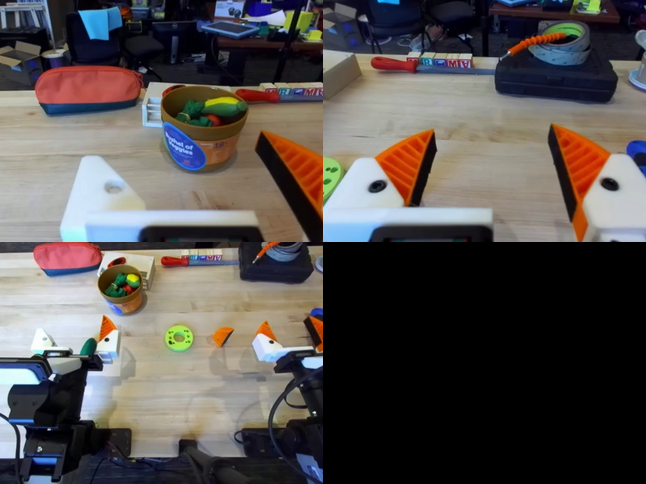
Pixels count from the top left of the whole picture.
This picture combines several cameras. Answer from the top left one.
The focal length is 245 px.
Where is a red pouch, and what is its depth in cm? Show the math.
Position in the image: (89, 88)
Edge pixels: (35, 93), (143, 83)
Size in pixels = sqrt((143 - 35)^2 + (93 - 83)^2) = 108 px
True size: about 24.2 cm
Depth = focal length * true size / size in pixels = 245 * 24.2 / 108 = 54.9 cm
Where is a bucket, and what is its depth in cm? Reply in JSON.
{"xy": [200, 145], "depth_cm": 35.8}
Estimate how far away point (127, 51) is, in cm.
246.8
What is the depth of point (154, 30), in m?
2.99
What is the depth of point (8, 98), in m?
0.63
